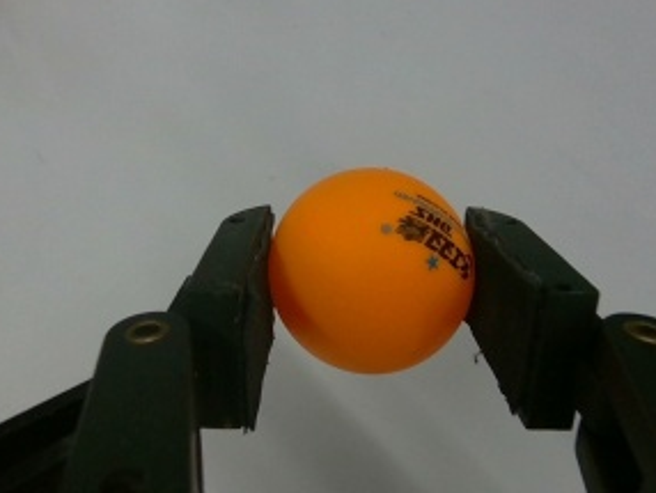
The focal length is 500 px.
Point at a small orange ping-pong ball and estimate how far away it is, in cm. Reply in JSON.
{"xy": [370, 264], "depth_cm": 7.1}
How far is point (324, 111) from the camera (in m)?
0.213
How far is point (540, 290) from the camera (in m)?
0.069
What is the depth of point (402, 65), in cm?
22.8
